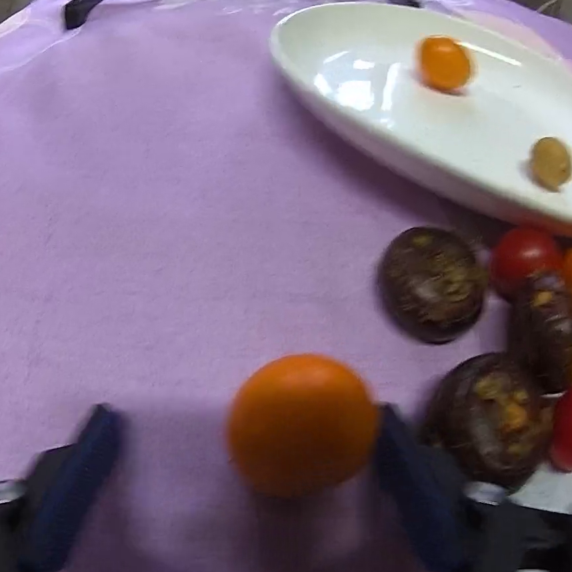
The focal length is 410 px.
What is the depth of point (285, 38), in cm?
20.1
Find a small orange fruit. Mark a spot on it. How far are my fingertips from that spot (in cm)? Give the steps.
Where the fingertips would meet: at (241, 413), depth ≈ 13.1 cm
Small orange fruit: at (302, 425), depth ≈ 8.9 cm
Ahead = object depth - fingertip depth = 8.9 - 13.1 = -4.2 cm
Right of the fingertips ≈ 1.4 cm
Down from the fingertips ≈ -0.8 cm
Straight-line distance = sqrt(ahead^2 + right^2 + down^2) = sqrt((-4.2)^2 + 1.4^2 + (-0.8)^2) = 4.5 cm
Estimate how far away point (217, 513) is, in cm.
10.6
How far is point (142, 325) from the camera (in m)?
0.14
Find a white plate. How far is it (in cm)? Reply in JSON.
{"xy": [347, 58], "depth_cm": 23.1}
